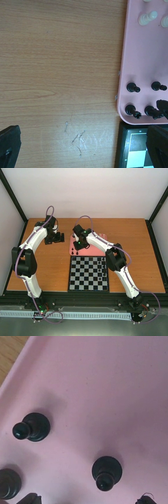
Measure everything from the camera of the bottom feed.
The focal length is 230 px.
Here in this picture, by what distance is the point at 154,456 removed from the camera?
0.384 ft

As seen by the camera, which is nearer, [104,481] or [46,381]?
[104,481]

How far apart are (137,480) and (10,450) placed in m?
0.073

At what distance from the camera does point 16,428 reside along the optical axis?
10.6cm

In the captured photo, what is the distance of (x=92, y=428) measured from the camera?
12.2 centimetres

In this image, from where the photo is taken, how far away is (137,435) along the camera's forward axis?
118mm

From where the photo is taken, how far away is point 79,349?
0.120 meters

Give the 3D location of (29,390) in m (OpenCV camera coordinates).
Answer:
(-0.030, -0.016, 0.126)

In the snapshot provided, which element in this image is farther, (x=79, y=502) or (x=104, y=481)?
(x=79, y=502)

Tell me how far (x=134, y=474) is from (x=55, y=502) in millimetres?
48

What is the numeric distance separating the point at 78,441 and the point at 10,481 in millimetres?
44

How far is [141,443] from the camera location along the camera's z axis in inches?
4.63

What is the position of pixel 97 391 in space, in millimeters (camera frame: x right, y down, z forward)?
(7, -15, 120)

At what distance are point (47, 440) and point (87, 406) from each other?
2.9 centimetres

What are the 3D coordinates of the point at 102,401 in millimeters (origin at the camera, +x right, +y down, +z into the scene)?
(10, -10, 120)

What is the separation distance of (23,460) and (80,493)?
37mm

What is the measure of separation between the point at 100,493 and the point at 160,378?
2.68 inches

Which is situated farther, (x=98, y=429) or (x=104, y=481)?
(x=98, y=429)

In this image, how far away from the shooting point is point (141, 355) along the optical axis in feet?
0.376

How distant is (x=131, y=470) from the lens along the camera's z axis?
0.120 m

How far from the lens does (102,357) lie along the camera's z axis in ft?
0.388
